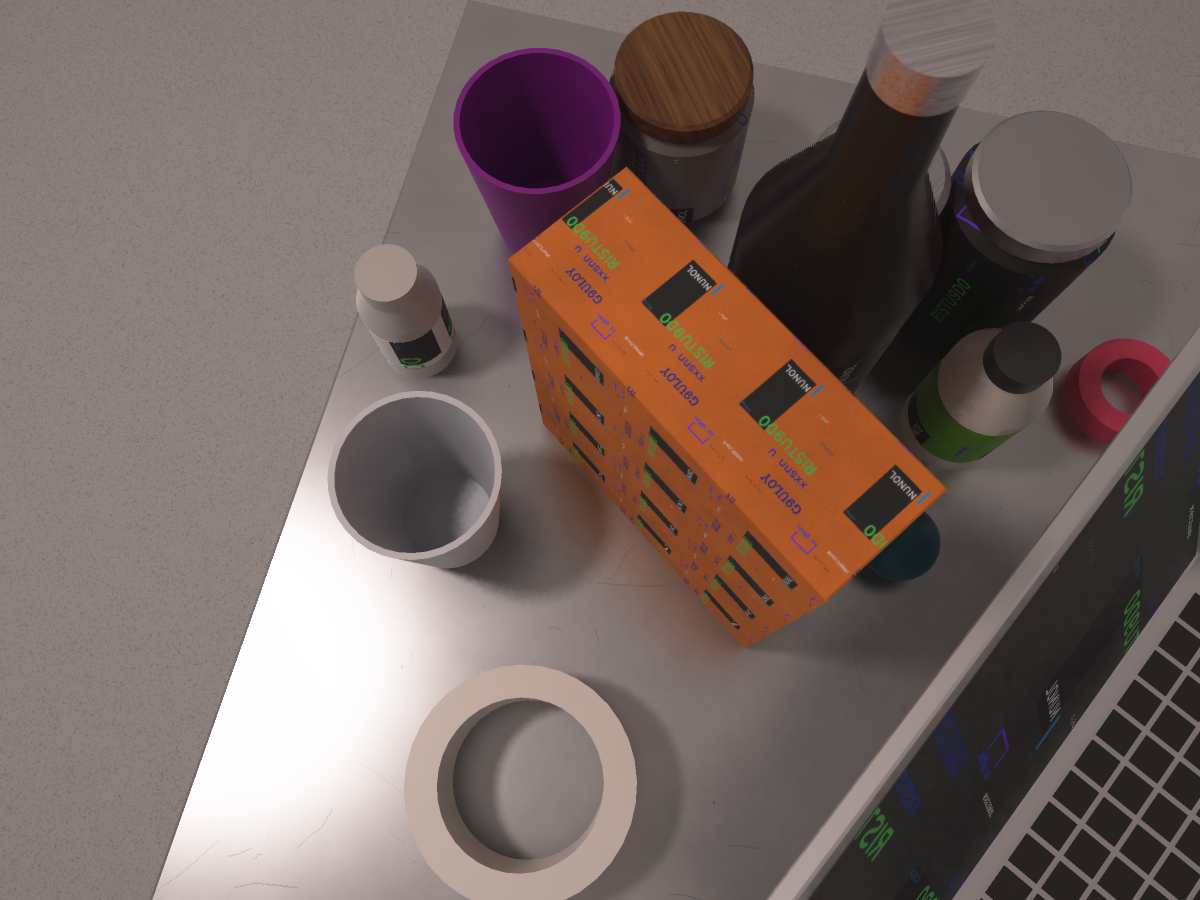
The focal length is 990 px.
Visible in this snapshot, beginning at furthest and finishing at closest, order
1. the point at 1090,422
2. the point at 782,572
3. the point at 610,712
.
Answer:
the point at 1090,422
the point at 610,712
the point at 782,572

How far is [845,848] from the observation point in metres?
0.33

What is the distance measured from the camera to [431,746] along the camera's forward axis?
0.46 m

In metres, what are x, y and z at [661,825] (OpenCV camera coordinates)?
(0.030, 0.186, 0.491)

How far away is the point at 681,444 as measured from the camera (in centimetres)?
33.5

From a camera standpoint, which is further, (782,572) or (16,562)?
(16,562)

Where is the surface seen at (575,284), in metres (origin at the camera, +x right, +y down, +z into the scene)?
(-0.009, -0.058, 0.351)

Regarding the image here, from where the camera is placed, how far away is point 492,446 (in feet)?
1.45

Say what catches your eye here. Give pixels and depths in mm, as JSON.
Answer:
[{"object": "bottle", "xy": [981, 394], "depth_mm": 458}, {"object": "box", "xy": [706, 413], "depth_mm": 337}]

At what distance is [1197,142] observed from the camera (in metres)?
1.48

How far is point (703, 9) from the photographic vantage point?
5.087 feet

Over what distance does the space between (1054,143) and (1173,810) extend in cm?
32.2

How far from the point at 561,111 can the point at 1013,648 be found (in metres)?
0.35

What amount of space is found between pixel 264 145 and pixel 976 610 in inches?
51.80

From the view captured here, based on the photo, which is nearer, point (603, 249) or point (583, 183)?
point (603, 249)

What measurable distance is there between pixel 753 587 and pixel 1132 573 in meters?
0.18

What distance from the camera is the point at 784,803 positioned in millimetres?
493

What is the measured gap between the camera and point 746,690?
0.51m
